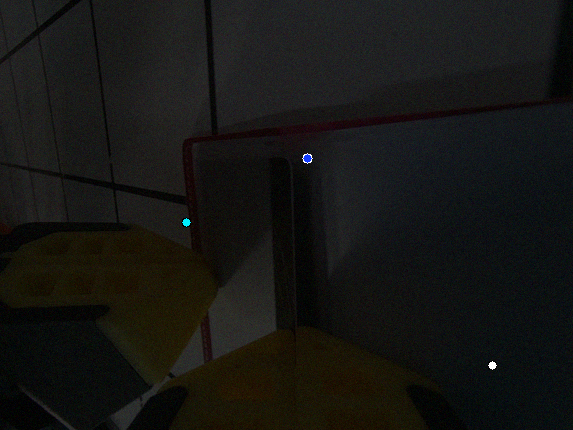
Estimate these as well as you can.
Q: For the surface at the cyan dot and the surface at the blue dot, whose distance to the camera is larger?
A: The surface at the cyan dot
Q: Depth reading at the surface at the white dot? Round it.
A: 7 centimetres
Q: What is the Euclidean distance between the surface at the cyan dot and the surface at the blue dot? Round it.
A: 8 centimetres
